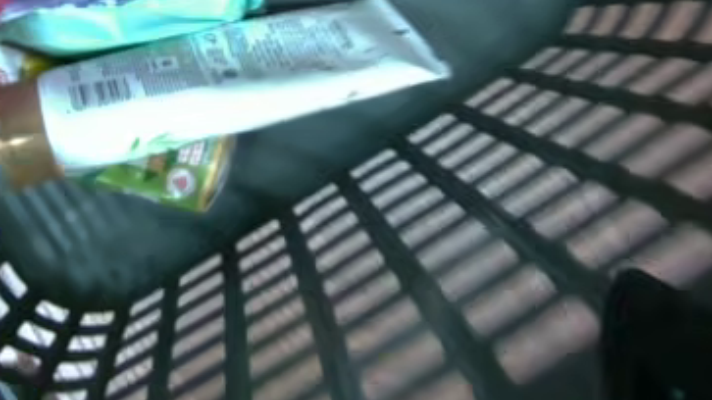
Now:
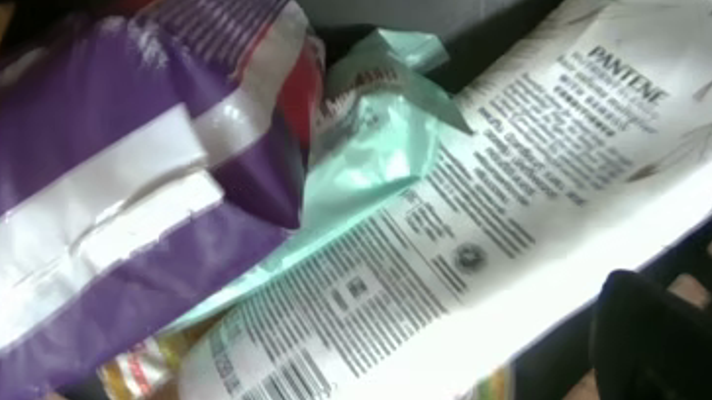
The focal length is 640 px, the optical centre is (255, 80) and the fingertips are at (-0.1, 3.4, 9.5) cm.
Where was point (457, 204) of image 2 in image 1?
[236, 55]
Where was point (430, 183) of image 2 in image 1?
[227, 40]
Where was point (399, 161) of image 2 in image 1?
[220, 7]
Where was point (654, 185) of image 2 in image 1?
[329, 73]
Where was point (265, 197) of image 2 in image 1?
out of view
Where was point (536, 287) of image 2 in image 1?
[255, 93]
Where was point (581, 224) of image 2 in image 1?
[289, 77]
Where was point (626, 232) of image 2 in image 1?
[307, 88]
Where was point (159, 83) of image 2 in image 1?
out of view
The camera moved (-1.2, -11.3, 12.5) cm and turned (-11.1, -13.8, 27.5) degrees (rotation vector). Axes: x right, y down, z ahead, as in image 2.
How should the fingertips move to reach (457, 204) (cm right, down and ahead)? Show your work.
Match in image 1: (236, 55)
Lens distortion: small
Without the rotation = (236, 55) rotated by (11.1, 13.8, -27.5) degrees = (348, -94)
Parallax in y = -94 - 204 = -298 px
Pixels from centre = -94 - 80 = -174 px
Depth = (focal length * move down - pixels from centre * move ahead) / parallax = (640 * (-11.3) - (-174) * 12.5) / (-298) = (-7232 - (-2175)) / (-298) = -5057 / (-298) = 17.0 cm
Right of the camera = (x - centre x) * depth / focal length = (457 - 255) * 17.0 / 640 = 5.4 cm
Down from the camera = (y - centre y) * depth / focal length = (204 - 80) * 17.0 / 640 = 3.3 cm
From the fingertips = (right, down, depth) - fingertips = (5.4, 3.3, 17.0) - (-0.1, 3.4, 9.5) = (5.5, -0.1, 7.5) cm
Would closing now pinch that exact spot? no
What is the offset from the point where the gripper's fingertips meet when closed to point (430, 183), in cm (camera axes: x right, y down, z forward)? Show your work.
Match in image 1: (227, 40)
Lens distortion: small
Without the rotation = (227, 40) rotated by (11.1, 13.8, -27.5) degrees = (332, -104)
Parallax in y = -104 - 183 = -287 px
Pixels from centre = -104 - 80 = -184 px
Depth = (focal length * move down - pixels from centre * move ahead) / parallax = (640 * (-11.3) - (-184) * 12.5) / (-287) = (-7232 - (-2300)) / (-287) = -4932 / (-287) = 17.2 cm
Right of the camera = (x - centre x) * depth / focal length = (430 - 255) * 17.2 / 640 = 4.7 cm
Down from the camera = (y - centre y) * depth / focal length = (183 - 80) * 17.2 / 640 = 2.8 cm
From the fingertips = (right, down, depth) - fingertips = (4.7, 2.8, 17.2) - (-0.1, 3.4, 9.5) = (4.8, -0.6, 7.7) cm
Would closing now pinch that exact spot? no
